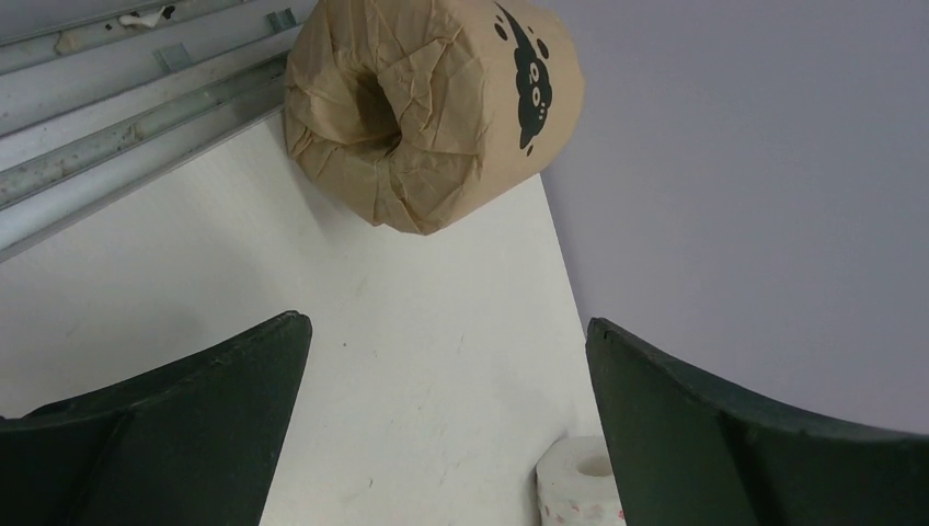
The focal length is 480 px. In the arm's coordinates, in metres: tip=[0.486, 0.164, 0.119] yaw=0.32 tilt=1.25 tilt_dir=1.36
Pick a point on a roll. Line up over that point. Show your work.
Roll: pixel (434, 98)
Spot straight below the gripper: (246, 315)
Gap right in the picture ~ 0.014 m
Gap up in the picture ~ 0.082 m
Picture right, in the arm's axes = (cos(yaw), sin(yaw)) = (cos(0.32), sin(0.32)) = (0.949, 0.315)
Picture up, in the arm's axes = (-sin(yaw), cos(yaw)) = (-0.315, 0.949)
Move = gap right * picture right + gap up * picture up = 0.014 * (0.949, 0.315) + 0.082 * (-0.315, 0.949) = (-0.013, 0.082) m
Goal = tip + move = (0.486, 0.164) + (-0.013, 0.082) = (0.473, 0.246) m
Distance to move = sqrt((-0.013)**2 + 0.082**2) = 0.083 m
Lined up to begin with (within 0.02 m)? 0.083 >= 0.02, so no
